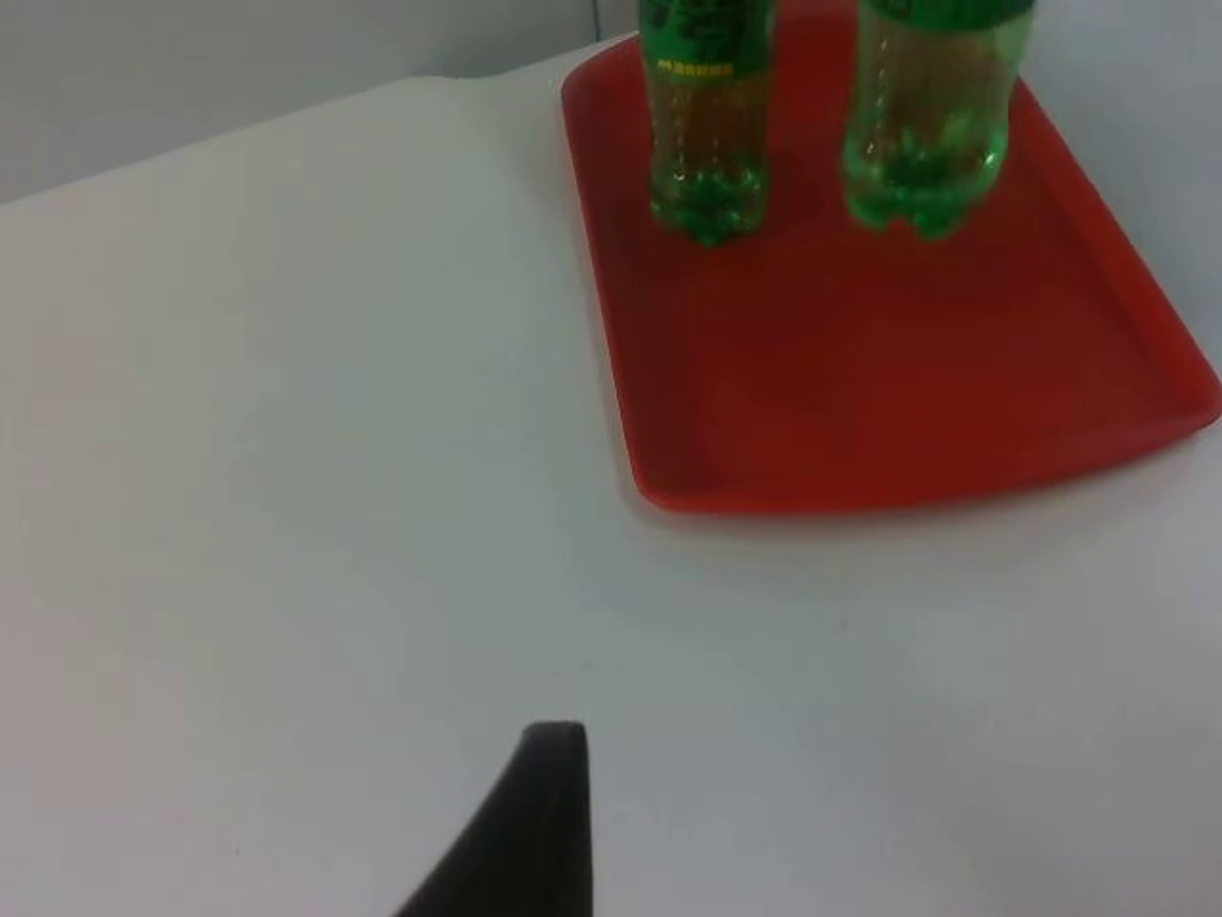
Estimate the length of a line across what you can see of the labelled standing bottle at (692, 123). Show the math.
Actual span: about 5.6 cm
Opposite edges: (652, 123), (766, 123)
Apparent span = 766 - 652 = 114 px
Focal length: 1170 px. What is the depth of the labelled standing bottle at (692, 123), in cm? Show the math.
Depth = focal length * actual span / apparent span = 1170 * 5.6 / 114 = 57.5 cm
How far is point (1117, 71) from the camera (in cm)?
68.9
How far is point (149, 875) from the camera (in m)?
0.416
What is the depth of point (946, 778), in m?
0.417
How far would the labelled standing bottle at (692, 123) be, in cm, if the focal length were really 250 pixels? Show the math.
Depth = focal length * actual span / apparent span = 250 * 5.6 / 114 = 12.3 cm
